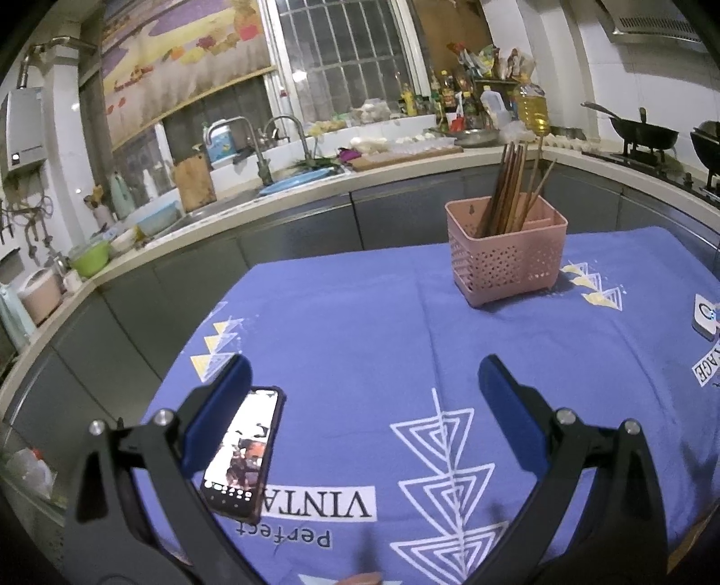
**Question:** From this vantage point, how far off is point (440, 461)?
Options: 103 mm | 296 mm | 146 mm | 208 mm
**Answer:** 208 mm

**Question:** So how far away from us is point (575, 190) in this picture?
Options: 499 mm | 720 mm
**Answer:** 720 mm

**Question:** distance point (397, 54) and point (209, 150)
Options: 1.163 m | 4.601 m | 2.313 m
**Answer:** 1.163 m

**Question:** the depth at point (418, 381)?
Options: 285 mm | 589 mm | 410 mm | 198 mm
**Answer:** 285 mm

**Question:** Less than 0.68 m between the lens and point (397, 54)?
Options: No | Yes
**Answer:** No

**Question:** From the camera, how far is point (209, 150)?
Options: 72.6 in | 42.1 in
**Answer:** 42.1 in

